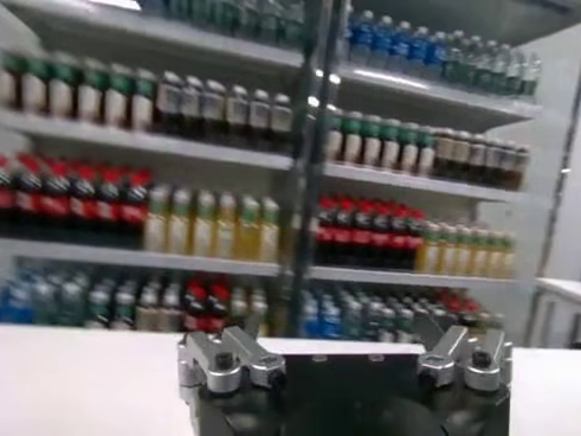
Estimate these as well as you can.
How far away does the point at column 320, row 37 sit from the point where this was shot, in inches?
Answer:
45 in
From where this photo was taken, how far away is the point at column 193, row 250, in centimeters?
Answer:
130 cm
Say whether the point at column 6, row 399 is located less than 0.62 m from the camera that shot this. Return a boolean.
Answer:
true
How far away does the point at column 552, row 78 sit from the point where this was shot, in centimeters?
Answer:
144 cm
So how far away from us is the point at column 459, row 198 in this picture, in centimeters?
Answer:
181 cm
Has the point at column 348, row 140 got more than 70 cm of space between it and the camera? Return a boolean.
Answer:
true
